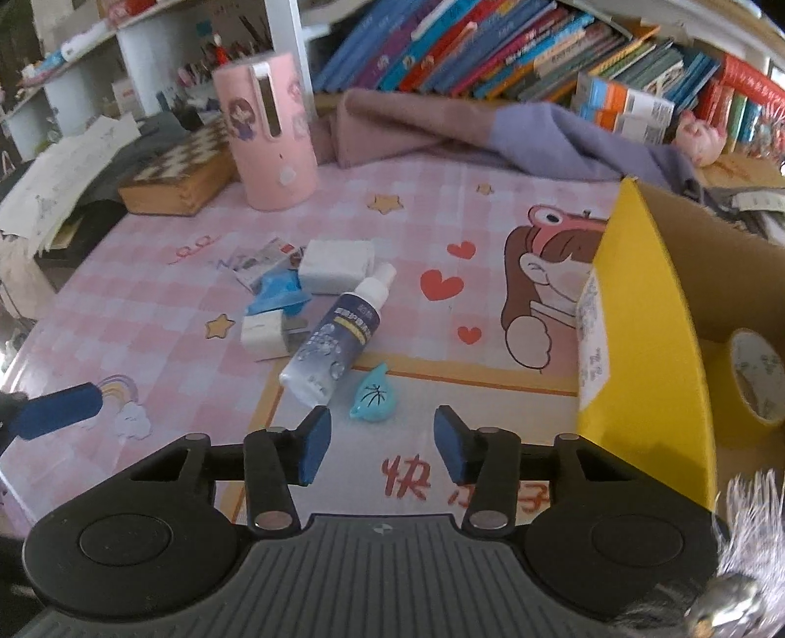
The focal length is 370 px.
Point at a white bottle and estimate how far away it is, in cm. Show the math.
Location: (344, 331)
Endpoints: (323, 316), (365, 347)
Apparent size = √((365 − 323)² + (347 − 316)²) = 52 px
Real size ≈ 3.2 cm
Distance = focal length × real size / apparent size = 370 × 3.2 / 52 = 22.8 cm
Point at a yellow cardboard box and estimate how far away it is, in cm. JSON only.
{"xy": [674, 280], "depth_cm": 11.2}
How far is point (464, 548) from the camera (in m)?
0.050
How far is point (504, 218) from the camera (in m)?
0.335
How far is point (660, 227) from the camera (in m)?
0.179
